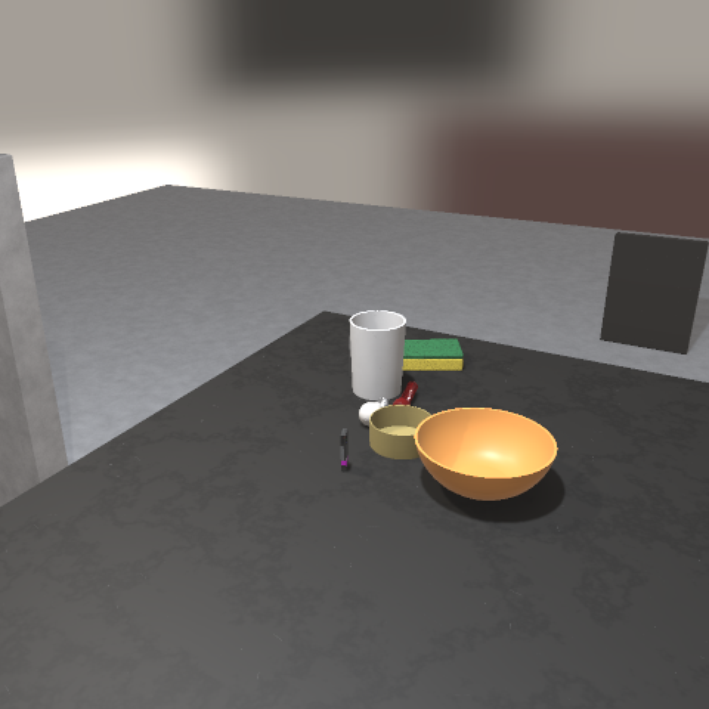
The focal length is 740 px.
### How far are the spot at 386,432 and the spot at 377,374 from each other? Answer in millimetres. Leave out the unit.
102

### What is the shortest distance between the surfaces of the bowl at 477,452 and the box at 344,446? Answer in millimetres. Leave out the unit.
80

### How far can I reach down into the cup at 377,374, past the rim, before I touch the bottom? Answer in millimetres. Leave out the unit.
105

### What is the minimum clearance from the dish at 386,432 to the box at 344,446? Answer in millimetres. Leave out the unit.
45

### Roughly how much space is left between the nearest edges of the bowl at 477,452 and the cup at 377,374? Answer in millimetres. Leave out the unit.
150

